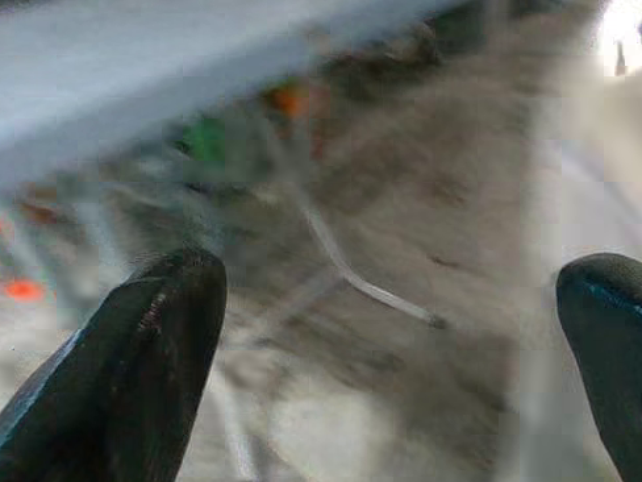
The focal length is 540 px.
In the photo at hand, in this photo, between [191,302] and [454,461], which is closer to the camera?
[191,302]

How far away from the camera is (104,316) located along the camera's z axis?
0.07 m

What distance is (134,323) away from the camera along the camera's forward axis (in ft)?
0.23

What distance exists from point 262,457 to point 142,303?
965mm

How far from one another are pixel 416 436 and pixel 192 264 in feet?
3.03

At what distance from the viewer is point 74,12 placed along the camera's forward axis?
0.85 m

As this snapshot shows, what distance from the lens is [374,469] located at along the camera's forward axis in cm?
90.0

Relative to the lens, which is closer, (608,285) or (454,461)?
(608,285)

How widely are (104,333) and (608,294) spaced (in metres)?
0.07

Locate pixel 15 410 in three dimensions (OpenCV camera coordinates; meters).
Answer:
(-0.033, 0.018, 0.060)

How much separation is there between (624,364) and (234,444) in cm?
93.3

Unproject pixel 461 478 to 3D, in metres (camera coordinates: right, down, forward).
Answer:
(0.230, 0.389, 0.859)

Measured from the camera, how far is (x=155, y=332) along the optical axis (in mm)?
73

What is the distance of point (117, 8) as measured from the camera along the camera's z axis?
2.715ft

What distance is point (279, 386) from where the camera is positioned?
1.07 metres

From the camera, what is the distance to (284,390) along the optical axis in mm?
1060

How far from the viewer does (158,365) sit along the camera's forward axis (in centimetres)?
7.3

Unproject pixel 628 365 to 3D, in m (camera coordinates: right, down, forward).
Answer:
(0.044, 0.018, 0.074)

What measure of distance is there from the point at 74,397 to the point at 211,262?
0.138 feet
